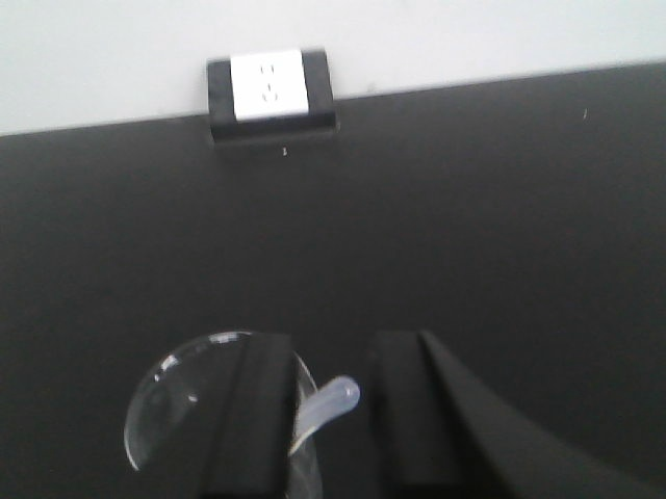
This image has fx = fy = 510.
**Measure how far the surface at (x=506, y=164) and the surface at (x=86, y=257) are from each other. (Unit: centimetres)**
Best guess: 41.5cm.

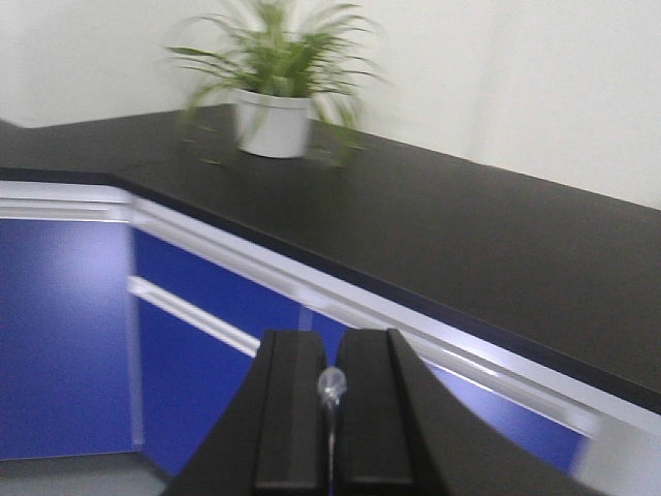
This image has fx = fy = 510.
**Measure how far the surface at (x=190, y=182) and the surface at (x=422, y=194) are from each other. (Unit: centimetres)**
Best guess: 44.1cm.

